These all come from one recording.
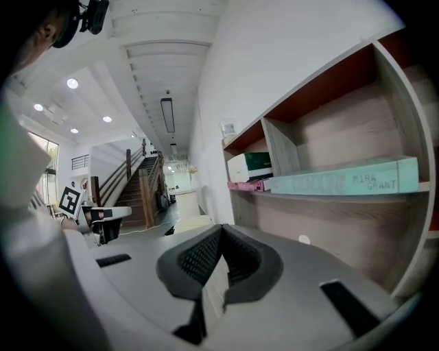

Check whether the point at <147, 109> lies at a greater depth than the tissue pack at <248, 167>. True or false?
true
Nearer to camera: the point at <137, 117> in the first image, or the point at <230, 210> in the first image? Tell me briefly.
The point at <230, 210> in the first image, I think.
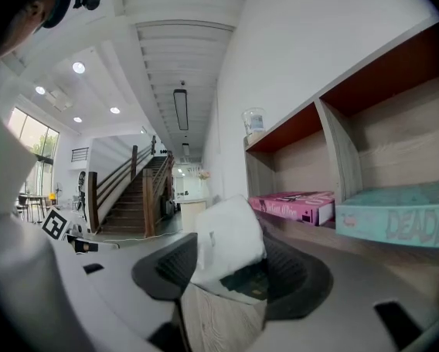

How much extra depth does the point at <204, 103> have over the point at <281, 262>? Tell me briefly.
7.1ft behind.
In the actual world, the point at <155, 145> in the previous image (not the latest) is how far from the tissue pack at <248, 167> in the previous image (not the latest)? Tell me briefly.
Roughly 13.6ft in a straight line.
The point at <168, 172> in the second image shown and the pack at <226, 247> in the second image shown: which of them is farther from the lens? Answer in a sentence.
The point at <168, 172> in the second image shown, it's more distant.
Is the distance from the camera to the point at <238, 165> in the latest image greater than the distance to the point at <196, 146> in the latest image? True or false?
false
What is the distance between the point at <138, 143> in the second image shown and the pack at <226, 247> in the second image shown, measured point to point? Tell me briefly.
18.5ft
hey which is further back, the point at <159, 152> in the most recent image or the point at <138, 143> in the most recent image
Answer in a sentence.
My answer is the point at <159, 152> in the most recent image.
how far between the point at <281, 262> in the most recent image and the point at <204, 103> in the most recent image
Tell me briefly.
Estimated: 8.9ft.
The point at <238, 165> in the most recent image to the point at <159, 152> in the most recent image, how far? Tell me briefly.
approx 18.9ft
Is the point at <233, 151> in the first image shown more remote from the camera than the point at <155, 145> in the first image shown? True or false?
false
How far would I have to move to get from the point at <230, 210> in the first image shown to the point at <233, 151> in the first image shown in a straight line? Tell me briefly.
Roughly 1.9ft.
